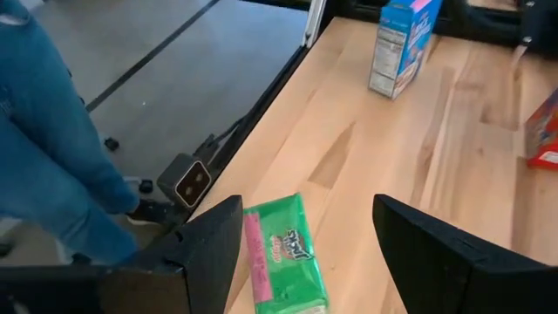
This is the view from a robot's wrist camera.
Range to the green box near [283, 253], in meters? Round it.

Around 0.17 meters

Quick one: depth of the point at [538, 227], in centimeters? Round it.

Around 29 centimeters

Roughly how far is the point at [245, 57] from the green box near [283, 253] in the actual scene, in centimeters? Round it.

Around 189 centimeters

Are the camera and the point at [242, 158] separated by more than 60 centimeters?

No

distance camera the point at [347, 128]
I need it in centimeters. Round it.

Around 38 centimeters

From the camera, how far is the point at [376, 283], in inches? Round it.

Around 11 inches

